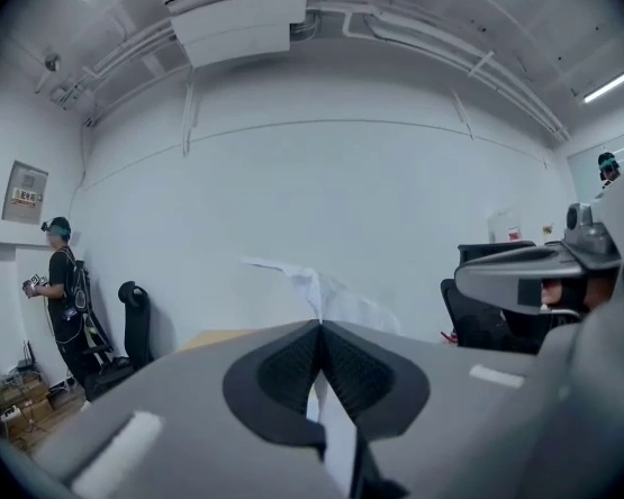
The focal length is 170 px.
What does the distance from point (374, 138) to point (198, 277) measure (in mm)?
1631

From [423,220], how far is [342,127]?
36.63 inches

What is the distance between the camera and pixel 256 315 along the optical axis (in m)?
1.067

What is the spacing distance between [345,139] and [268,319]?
1.373m

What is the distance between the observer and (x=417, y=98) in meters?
1.103

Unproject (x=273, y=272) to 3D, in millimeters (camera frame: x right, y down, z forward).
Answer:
(-245, 148, 1072)

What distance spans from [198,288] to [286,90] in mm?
1695

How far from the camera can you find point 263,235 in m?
1.070

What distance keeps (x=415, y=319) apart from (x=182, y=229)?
5.893 feet

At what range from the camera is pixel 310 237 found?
3.521 feet

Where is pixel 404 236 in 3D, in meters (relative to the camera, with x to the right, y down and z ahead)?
(0.642, -0.086, 1.081)

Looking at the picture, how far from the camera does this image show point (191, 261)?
1.059 metres

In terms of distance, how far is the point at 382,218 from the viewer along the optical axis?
3.543 ft

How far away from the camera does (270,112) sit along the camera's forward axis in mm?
1075

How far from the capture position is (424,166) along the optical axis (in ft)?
3.575

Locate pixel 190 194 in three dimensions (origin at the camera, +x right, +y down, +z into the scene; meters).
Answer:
(-0.888, -0.384, 1.060)

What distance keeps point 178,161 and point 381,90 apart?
185.7 centimetres

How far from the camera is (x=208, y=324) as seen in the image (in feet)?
3.474
